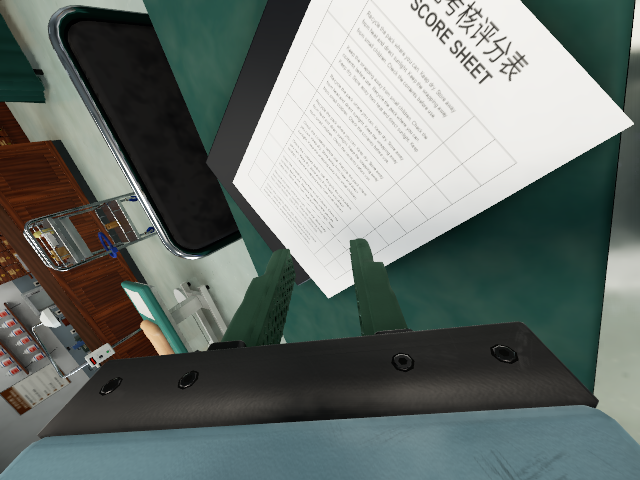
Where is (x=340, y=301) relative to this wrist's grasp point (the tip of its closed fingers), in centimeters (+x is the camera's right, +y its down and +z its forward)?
(2.8, 7.5, 19.6)

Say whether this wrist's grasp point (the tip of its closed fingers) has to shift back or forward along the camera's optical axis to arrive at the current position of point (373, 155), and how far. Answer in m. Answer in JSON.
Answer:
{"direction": "forward", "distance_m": 0.067}

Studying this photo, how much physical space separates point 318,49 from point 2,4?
4529 mm

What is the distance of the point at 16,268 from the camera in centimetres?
429.1

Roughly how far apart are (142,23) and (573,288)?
69.7 centimetres

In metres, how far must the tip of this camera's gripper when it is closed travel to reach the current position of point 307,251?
0.17

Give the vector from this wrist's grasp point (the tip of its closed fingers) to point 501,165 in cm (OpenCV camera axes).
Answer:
(12.3, -6.2, 1.8)

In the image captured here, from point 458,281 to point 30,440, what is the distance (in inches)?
311.30

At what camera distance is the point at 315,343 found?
0.06 metres

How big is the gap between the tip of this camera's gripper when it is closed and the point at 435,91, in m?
0.14

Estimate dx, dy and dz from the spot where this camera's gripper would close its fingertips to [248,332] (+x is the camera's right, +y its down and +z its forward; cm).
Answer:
(-2.6, 2.2, -6.3)

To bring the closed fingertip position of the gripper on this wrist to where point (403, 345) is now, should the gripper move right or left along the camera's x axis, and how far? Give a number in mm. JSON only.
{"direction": "right", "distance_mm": 18}

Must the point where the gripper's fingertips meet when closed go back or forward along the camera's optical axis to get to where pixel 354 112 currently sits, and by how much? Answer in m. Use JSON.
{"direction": "forward", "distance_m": 0.060}

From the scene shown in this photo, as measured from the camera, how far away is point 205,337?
352.0cm

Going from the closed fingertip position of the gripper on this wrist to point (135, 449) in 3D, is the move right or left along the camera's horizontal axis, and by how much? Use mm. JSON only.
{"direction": "left", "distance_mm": 36}

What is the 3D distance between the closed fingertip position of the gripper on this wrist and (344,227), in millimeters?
125

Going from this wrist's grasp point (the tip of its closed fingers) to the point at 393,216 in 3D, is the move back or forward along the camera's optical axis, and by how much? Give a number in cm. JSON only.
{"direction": "forward", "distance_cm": 8.1}

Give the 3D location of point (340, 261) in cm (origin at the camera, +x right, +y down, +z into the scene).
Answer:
(2.4, 2.6, 29.8)

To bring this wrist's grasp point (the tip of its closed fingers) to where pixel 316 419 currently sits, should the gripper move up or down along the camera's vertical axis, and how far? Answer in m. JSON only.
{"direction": "down", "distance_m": 0.023}

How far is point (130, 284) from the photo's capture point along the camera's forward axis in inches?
91.47
